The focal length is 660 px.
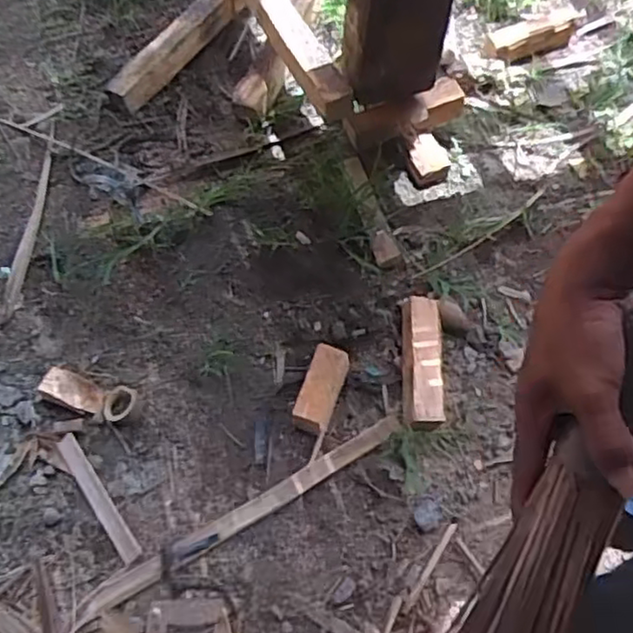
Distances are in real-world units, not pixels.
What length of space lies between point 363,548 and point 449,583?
4.29 inches

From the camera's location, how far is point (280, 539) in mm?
817

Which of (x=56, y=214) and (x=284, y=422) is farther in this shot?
(x=56, y=214)

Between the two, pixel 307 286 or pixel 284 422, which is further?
pixel 307 286

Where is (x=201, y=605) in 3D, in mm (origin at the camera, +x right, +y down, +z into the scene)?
(-133, 333, 759)

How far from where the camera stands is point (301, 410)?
850mm

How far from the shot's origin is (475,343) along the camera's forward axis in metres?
0.950

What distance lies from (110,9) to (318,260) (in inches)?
28.15

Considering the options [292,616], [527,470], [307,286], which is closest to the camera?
[527,470]

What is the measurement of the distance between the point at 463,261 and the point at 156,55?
68.0 cm

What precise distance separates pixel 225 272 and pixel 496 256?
1.372 feet

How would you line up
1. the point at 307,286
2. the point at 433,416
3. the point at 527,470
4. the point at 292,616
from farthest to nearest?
the point at 307,286 > the point at 433,416 > the point at 292,616 > the point at 527,470

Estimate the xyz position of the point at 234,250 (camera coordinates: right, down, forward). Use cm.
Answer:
(-13.0, -10.4, 105.2)

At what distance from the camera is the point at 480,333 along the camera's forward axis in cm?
95.6

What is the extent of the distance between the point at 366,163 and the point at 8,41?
748 millimetres

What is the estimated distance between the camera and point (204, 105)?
122.1 centimetres

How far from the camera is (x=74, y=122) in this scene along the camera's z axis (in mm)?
1184

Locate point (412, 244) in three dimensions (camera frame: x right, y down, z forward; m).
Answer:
(0.148, -0.111, 1.026)

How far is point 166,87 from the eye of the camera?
124.0cm

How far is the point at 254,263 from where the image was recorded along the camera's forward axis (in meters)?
1.037

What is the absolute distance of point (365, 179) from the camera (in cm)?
103.6

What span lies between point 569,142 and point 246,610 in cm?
91.9

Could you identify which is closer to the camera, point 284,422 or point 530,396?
point 530,396
